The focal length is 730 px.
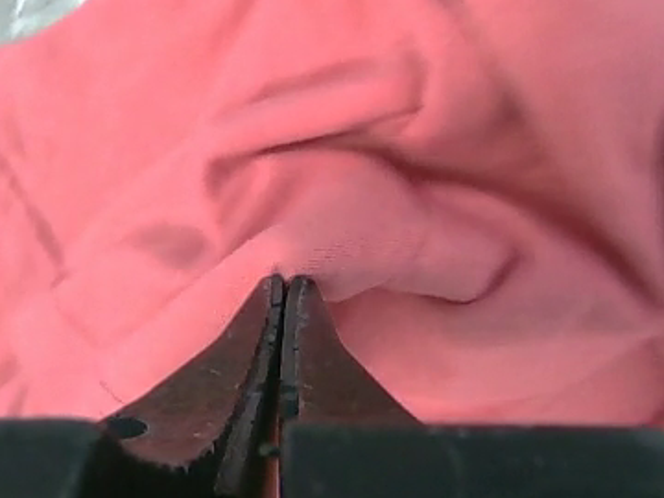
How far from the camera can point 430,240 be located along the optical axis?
0.188 meters

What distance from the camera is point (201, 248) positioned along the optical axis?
0.207 m

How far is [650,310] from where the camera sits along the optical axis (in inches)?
7.89

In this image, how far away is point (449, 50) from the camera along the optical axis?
0.620 feet

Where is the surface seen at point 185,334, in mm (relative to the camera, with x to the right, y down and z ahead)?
(-40, 23, 200)

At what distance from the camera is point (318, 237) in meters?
0.175

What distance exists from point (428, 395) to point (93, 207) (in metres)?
0.121

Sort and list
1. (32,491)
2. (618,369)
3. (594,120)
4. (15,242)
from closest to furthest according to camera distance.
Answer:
(32,491) → (594,120) → (618,369) → (15,242)

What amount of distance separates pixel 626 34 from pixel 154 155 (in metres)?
0.141

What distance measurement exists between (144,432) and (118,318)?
6.14 inches

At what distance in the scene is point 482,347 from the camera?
204 mm

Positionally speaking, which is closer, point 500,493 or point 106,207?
point 500,493

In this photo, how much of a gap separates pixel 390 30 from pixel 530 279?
0.077 m

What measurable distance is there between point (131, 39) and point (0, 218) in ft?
0.248

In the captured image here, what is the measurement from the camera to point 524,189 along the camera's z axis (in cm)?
20.0

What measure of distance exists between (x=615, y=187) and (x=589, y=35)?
0.131 ft

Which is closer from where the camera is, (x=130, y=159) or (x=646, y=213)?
(x=646, y=213)

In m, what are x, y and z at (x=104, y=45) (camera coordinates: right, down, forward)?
(-0.074, -0.066, 0.228)

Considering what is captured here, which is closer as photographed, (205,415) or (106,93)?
(205,415)

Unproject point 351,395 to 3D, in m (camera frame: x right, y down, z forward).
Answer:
(0.002, 0.017, 0.088)

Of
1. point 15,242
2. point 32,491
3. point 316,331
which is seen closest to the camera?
point 32,491

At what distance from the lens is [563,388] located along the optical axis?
0.215 m

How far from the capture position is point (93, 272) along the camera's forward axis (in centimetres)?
22.8
